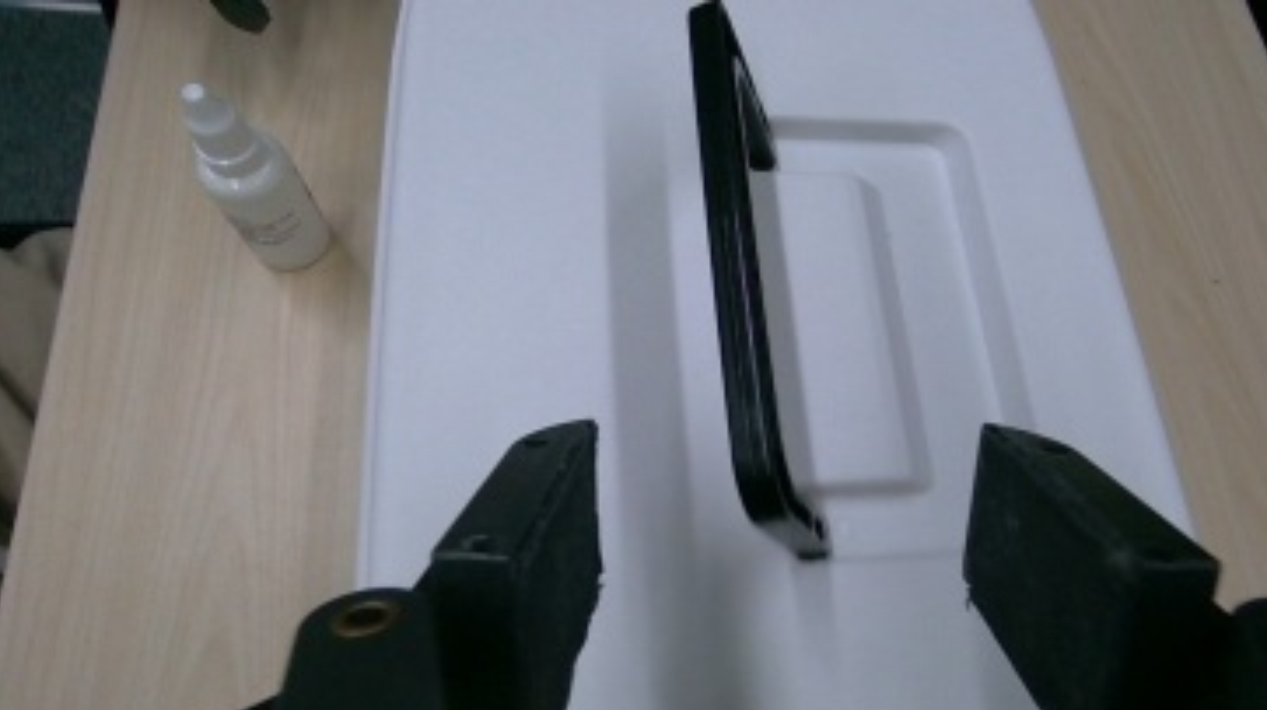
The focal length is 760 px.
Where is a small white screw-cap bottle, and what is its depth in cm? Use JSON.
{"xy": [243, 166], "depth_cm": 26.0}
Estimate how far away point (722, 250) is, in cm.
12.6
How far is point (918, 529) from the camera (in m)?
0.166
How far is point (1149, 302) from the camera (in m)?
0.368
